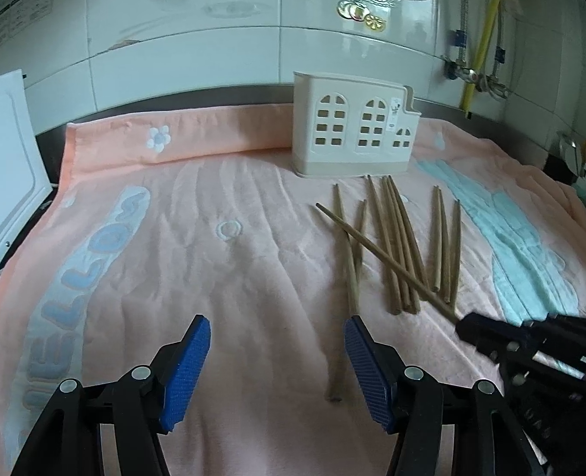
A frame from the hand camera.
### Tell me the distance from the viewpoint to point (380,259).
23.8cm

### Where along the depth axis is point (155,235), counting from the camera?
25.1cm

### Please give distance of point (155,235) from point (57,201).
24.6cm

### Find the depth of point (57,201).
30.1cm

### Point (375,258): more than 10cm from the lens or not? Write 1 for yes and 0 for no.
1

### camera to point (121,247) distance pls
23.6cm

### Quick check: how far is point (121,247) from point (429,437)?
28.9cm

